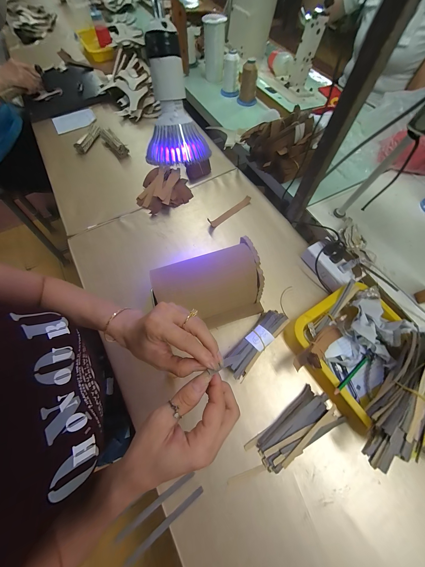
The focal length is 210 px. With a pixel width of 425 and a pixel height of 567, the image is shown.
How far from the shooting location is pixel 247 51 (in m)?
0.806

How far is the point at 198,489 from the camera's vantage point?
0.328m

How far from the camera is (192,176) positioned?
632 mm

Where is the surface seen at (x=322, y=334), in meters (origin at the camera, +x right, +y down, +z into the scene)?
(0.217, 0.100, 0.405)

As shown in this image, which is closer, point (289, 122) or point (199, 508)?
point (199, 508)

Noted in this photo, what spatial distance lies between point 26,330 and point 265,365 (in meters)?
0.373

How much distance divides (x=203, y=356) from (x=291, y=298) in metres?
0.320

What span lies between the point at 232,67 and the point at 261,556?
119.5cm

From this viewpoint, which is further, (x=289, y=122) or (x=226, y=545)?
(x=289, y=122)

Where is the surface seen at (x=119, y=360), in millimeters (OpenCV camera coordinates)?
(-184, 153, 407)

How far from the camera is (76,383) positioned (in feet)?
0.831

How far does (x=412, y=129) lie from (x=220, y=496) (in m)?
0.668

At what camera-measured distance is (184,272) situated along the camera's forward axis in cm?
40.2

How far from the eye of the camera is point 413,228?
0.498 metres

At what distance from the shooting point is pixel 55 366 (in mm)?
230

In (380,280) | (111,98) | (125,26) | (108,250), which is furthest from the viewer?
(125,26)

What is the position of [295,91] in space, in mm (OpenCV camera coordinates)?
(287, -663, 713)

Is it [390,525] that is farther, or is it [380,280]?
[380,280]

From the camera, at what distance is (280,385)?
1.280 feet

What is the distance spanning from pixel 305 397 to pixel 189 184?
0.611 meters

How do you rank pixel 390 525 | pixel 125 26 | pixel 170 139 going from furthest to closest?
pixel 125 26, pixel 390 525, pixel 170 139

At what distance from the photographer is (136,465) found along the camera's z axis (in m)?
0.186

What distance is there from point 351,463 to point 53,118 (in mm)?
1249
